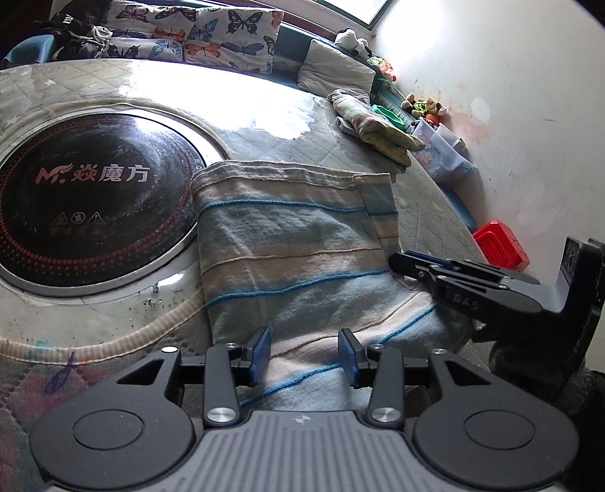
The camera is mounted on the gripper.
is the point at (315, 121) nearer to camera compared to the point at (534, 231)
Yes

Let me know the depth of the point at (196, 185). Reply in plain English.
It's roughly 0.175 metres from the lens.

Give me the depth of the point at (187, 247). Reply in plain English.
Maybe 0.190 metres.

Is the point at (455, 55) at less than 0.8 metres from the camera?
No

At what distance from the camera does the point at (116, 171) appear? Reply in plain English.
I'd say 0.195 metres.

